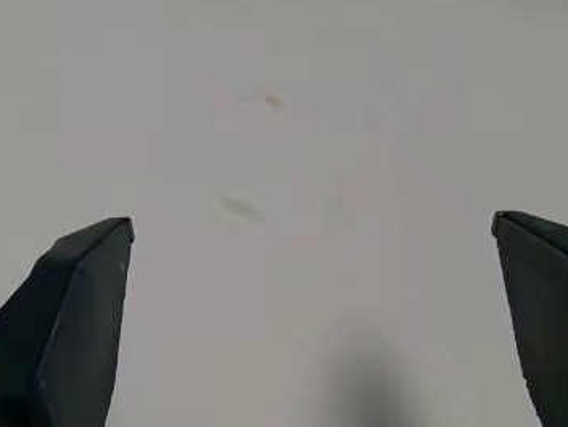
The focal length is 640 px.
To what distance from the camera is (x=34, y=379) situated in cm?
7.5

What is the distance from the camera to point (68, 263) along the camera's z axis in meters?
0.10

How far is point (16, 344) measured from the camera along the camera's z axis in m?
0.08

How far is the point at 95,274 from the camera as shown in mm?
101

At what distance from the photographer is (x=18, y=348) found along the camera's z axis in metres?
0.08

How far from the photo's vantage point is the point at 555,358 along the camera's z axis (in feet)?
0.32

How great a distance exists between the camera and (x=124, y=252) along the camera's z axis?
11.7 centimetres

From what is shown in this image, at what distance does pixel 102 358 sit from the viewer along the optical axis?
0.10 metres

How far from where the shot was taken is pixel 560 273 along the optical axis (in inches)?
3.83
